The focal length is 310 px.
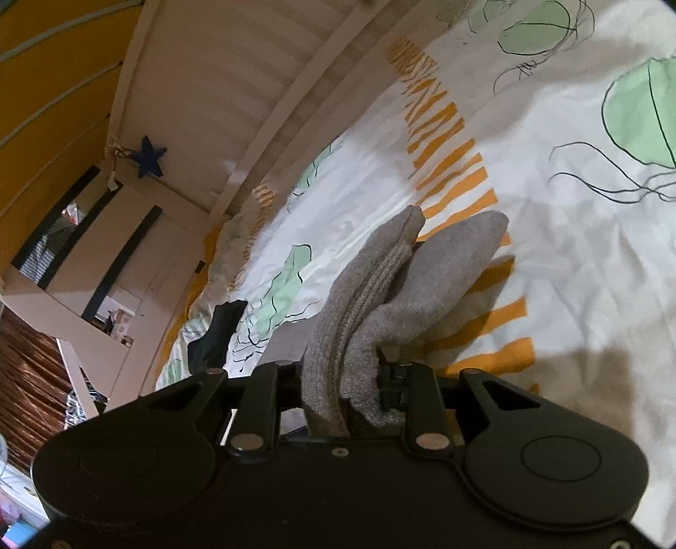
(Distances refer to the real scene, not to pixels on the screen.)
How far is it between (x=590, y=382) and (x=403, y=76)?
2.450ft

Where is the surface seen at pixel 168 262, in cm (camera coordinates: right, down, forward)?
(-84.7, -7.5, 137.0)

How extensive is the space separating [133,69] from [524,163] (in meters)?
1.54

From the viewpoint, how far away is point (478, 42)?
380 mm

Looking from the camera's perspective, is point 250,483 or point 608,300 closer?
point 250,483

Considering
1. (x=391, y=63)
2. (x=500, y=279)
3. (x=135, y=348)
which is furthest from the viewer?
(x=135, y=348)

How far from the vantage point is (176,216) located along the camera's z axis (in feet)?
4.87

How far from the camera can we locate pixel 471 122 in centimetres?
30.7

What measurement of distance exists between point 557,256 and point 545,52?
27.2 centimetres

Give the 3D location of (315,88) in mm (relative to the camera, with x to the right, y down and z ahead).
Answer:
(-102, -713, 1037)

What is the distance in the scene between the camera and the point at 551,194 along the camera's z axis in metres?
0.17

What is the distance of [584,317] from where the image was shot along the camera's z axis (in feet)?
0.40

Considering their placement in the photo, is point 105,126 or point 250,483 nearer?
point 250,483

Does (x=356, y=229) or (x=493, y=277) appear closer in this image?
(x=493, y=277)

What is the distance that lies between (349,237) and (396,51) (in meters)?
0.70

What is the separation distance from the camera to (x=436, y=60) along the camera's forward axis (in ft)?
1.65

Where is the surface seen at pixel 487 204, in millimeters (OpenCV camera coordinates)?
(118, -60, 234)

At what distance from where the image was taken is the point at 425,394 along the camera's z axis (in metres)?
0.08

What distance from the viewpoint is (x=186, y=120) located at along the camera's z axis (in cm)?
119.5

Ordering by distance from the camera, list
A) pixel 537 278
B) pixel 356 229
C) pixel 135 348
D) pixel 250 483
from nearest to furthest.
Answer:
pixel 250 483 → pixel 537 278 → pixel 356 229 → pixel 135 348

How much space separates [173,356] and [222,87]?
1079 millimetres

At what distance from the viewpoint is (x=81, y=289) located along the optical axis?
3.367 ft

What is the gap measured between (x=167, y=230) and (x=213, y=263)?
37.4cm
